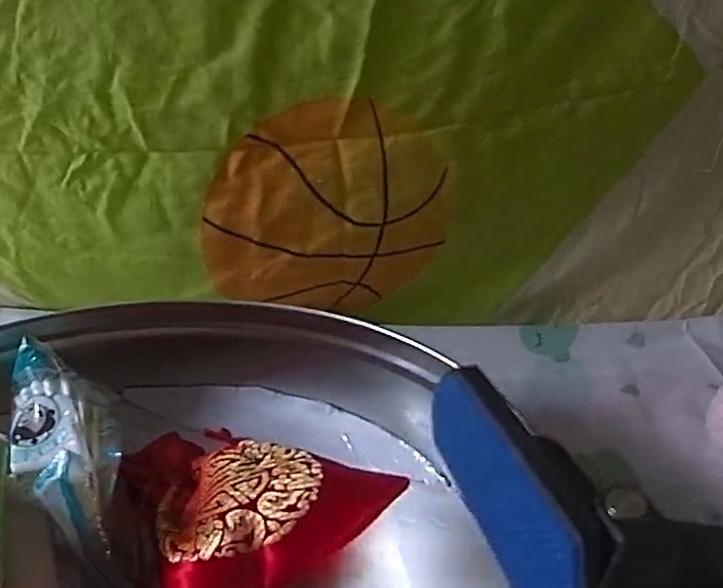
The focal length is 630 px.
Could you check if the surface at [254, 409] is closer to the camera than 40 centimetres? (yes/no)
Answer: Yes
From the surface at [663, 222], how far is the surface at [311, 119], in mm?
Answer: Around 250 millimetres
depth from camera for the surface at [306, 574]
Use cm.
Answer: Around 17.8 centimetres
